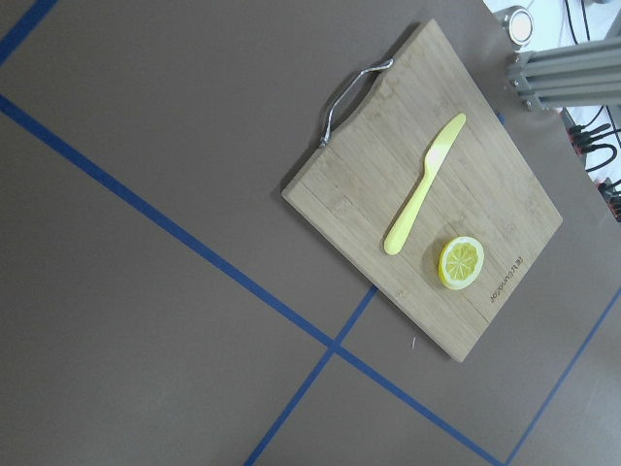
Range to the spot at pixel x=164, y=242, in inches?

Around 16.0 in.

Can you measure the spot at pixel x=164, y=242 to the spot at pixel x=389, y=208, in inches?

I get 9.1 in.

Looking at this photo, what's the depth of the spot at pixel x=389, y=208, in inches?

About 19.0 in.

